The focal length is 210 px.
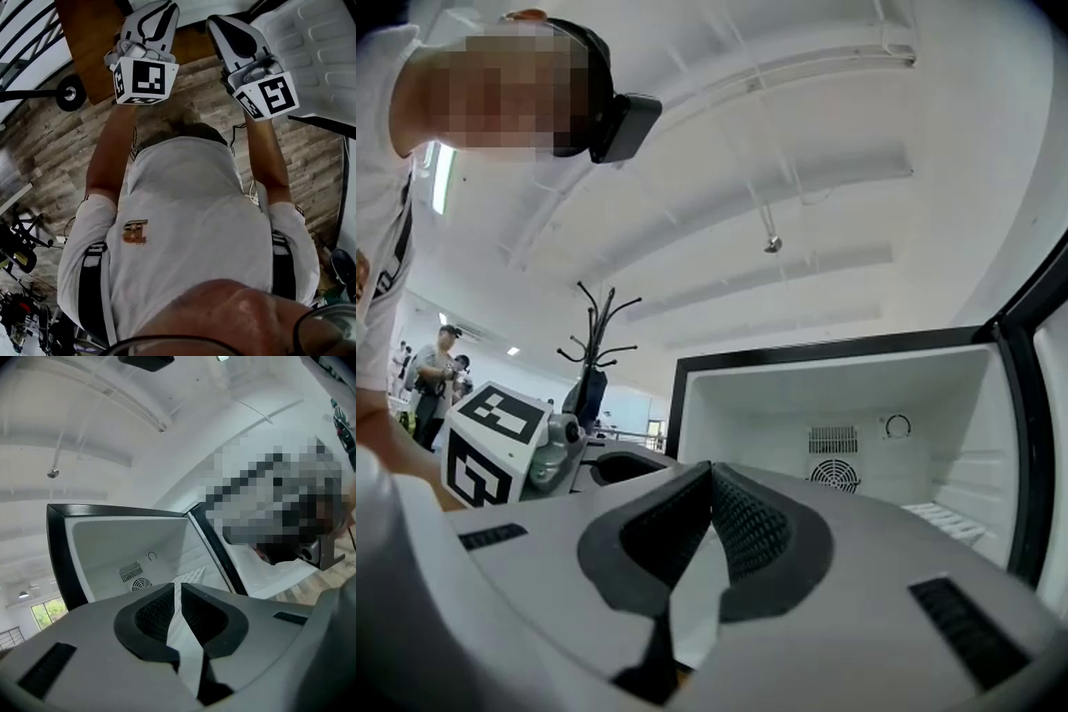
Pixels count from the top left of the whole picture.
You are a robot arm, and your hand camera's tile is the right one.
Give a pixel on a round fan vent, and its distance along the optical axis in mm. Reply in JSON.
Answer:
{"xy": [836, 477], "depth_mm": 351}

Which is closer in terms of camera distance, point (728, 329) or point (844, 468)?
point (844, 468)

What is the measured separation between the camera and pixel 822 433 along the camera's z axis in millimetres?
402

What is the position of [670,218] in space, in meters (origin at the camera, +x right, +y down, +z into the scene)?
(-0.654, -2.227, 2.979)

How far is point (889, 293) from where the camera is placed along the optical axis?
3.71 meters

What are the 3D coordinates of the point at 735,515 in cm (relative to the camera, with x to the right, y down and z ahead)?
(1.0, 7.1, 8.0)

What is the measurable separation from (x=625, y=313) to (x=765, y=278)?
381.6 centimetres

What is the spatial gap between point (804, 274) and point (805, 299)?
677mm

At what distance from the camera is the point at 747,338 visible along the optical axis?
5788mm

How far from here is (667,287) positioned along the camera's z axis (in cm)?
445.9

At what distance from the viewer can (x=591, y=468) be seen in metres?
0.15

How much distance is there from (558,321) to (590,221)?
3.13m

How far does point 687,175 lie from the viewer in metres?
2.33

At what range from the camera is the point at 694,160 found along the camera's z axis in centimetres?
215.3

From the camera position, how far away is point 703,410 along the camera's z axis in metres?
0.35

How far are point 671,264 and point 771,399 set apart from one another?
4073mm

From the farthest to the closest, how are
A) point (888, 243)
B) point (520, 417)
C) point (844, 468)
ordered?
1. point (888, 243)
2. point (844, 468)
3. point (520, 417)

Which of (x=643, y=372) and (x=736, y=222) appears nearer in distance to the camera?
(x=736, y=222)
